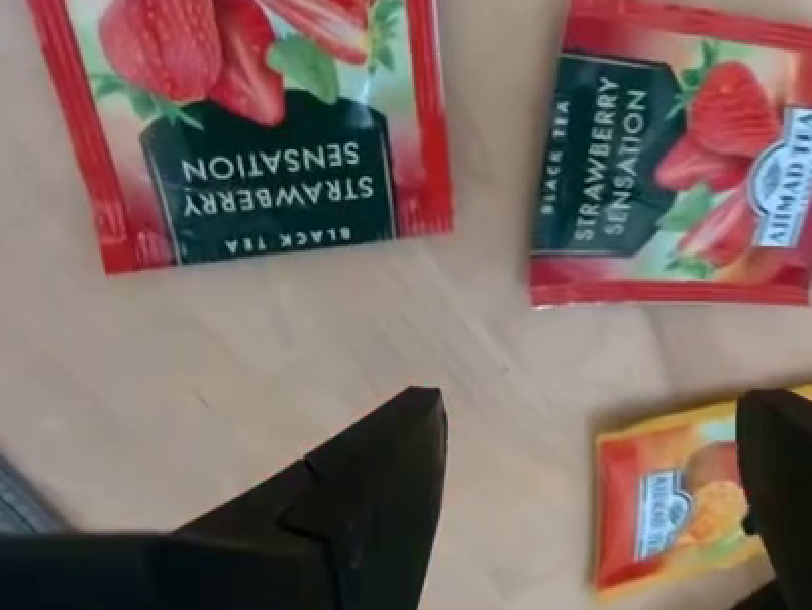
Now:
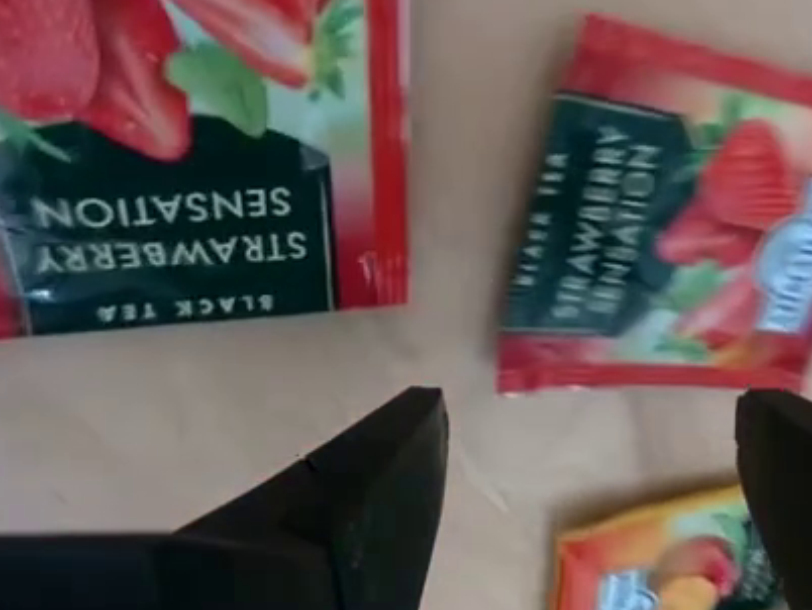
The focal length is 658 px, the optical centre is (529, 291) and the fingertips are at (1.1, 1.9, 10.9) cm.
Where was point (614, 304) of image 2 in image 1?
[625, 226]
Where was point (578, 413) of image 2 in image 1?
[604, 324]
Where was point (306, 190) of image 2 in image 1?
[370, 143]
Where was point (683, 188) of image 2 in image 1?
[673, 124]
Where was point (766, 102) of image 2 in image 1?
[738, 46]
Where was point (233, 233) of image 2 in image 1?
[318, 179]
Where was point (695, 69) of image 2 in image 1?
[672, 24]
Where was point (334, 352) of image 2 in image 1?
[399, 273]
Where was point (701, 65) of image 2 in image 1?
[677, 21]
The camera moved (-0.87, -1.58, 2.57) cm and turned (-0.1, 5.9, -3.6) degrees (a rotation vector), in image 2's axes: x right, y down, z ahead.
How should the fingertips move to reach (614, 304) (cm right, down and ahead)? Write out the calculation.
Match in image 1: (625, 226)
Lens distortion: small
Corrected for the turn = (625, 226) rotated by (0.1, -5.9, 3.6) degrees = (561, 229)
Shift in y = 229 - 304 = -75 px
Pixels from centre = 229 - 291 = -62 px
Depth = (focal length × move down - pixels from centre × move ahead) / shift = (658 × (-1.58) - (-62) × 2.57) / (-75) = (-1039.64 - (-159.34)) / (-75) = -880.3 / (-75) = 11.7 cm
Right of the camera = (x - centre x) × depth / focal length = (614 - 529) × 11.7 / 658 = 1.5 cm
Down from the camera = (y - centre y) × depth / focal length = (304 - 291) × 11.7 / 658 = 0.2 cm
Offset = (right, down, depth) - fingertips = (1.5, 0.2, 11.7) - (1.1, 1.9, 10.9) = (0.4, -1.7, 0.8) cm
Between the fingers? maybe
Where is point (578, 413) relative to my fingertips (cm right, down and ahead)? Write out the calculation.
Match in image 1: (604, 324)
Lens distortion: small
Corrected for the turn = (604, 324) rotated by (0.1, -5.9, 3.6) degrees = (534, 325)
Shift in y = 325 - 413 = -88 px
Pixels from centre = 325 - 291 = 34 px
Depth = (focal length × move down - pixels from centre × move ahead) / shift = (658 × (-1.58) - 34 × 2.57) / (-88) = (-1039.64 - 87.38) / (-88) = -1127.02 / (-88) = 12.8 cm
Right of the camera = (x - centre x) × depth / focal length = (578 - 529) × 12.8 / 658 = 1.0 cm
Down from the camera = (y - centre y) × depth / focal length = (413 - 291) × 12.8 / 658 = 2.4 cm
Offset = (right, down, depth) - fingertips = (1.0, 2.4, 12.8) - (1.1, 1.9, 10.9) = (-0.1, 0.5, 1.9) cm
Between the fingers? no
